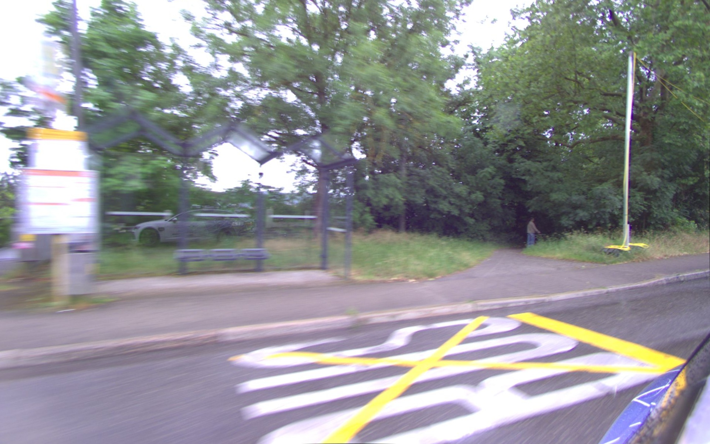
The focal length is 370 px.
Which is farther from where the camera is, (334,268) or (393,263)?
(334,268)

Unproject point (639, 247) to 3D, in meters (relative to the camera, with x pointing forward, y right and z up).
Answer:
(10.70, 8.42, -0.84)

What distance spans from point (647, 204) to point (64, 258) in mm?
19528

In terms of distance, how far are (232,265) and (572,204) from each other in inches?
572

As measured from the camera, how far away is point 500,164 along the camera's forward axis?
18.6 m

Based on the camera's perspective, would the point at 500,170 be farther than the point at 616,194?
Yes

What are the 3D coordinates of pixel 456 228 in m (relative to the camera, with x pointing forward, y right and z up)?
(22.25, 6.46, -0.63)

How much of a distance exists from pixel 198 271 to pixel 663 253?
13.2m

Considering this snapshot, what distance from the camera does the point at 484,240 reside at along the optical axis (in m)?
18.4

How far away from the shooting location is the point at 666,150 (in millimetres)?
14791

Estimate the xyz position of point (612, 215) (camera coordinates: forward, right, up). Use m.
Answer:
(14.93, 10.66, 0.07)

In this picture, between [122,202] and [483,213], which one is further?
[483,213]

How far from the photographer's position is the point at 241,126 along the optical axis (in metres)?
6.49

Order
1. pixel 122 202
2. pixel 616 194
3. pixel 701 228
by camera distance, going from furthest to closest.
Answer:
pixel 701 228 → pixel 616 194 → pixel 122 202

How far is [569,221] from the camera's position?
606 inches

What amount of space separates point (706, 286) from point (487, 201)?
1289cm

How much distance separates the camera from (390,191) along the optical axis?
1405 centimetres

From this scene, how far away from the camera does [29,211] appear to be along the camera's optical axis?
4.78m

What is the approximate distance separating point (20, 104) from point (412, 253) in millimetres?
10513

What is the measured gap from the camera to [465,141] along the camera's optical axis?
60.2ft

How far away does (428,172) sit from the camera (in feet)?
52.4

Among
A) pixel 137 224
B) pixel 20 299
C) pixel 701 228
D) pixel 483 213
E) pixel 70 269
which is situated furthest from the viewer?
pixel 483 213

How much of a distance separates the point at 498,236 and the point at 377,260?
14415 mm
